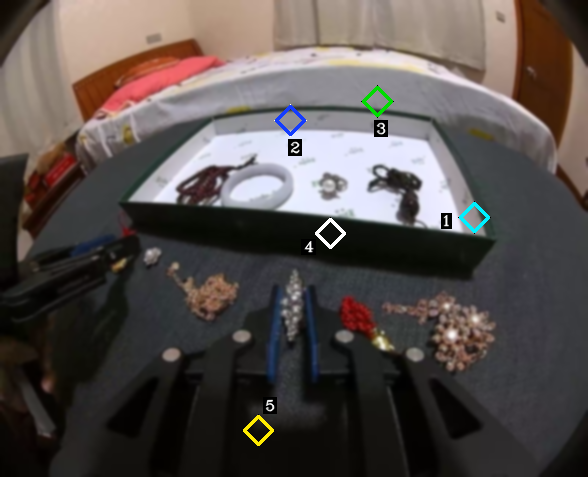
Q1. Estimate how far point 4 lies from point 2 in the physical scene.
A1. around 0.224m

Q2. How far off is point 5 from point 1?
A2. around 0.198m

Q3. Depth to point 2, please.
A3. around 0.289m

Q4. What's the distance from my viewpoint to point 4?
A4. around 0.137m

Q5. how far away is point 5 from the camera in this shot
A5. around 0.085m

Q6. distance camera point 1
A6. around 0.131m

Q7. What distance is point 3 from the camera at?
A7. around 0.383m

